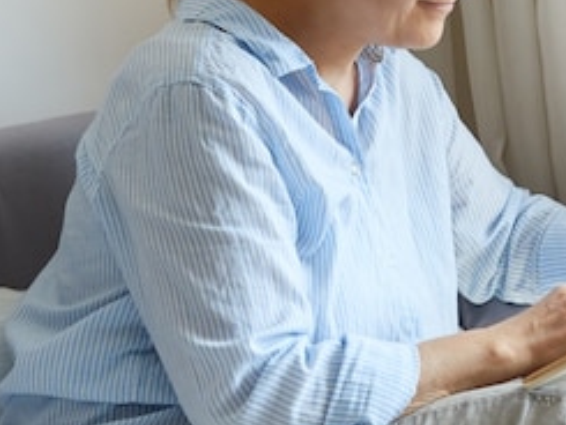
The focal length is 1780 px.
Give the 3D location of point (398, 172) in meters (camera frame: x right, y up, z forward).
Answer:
(0.11, 0.04, 1.74)

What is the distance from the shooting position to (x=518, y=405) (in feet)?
4.61

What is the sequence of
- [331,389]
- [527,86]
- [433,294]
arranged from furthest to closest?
1. [527,86]
2. [433,294]
3. [331,389]

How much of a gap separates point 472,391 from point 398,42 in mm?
347

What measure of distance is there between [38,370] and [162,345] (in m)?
0.16

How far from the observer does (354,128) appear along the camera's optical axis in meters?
1.65

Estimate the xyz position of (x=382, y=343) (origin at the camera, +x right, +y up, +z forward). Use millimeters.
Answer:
(85, -112, 1522)

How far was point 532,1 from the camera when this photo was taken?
2158 mm

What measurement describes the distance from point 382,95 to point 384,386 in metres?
0.38

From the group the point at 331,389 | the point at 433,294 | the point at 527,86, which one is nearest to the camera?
the point at 331,389

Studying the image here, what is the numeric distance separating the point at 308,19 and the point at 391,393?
377 millimetres

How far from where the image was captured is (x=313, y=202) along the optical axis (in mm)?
1554

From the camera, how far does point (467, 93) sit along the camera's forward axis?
2406 mm

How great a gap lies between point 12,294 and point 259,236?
1.33 feet

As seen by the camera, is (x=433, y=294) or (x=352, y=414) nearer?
(x=352, y=414)

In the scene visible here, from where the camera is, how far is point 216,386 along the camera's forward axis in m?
1.45

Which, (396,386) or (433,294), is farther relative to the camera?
(433,294)

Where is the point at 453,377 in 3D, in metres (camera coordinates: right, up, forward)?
(0.15, -0.14, 1.54)

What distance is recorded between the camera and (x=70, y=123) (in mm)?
1957

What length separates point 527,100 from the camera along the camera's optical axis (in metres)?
2.19

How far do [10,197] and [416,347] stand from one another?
0.53m

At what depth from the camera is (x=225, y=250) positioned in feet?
4.75

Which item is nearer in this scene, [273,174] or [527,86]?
[273,174]
